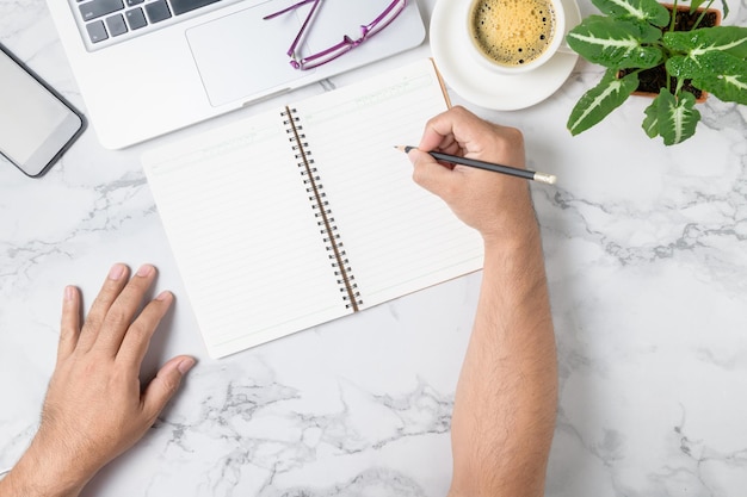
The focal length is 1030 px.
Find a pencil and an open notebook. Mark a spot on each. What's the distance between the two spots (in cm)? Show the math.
Pencil: at (487, 166), depth: about 97.6 cm
Open notebook: at (309, 212), depth: about 107.3 cm
Offset in the image plane: about 17.9 cm
Depth offset = 107.3 - 97.6 = 9.7 cm
Distance = sqrt(offset in the image plane^2 + depth offset^2) = sqrt(17.9^2 + 9.7^2) = 20.4 cm
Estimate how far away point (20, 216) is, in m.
1.090
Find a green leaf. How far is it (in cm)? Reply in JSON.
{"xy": [616, 42], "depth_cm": 92.1}
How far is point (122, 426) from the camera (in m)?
1.057
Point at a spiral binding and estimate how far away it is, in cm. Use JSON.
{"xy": [322, 210], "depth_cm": 107.0}
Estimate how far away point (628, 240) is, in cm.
107.5
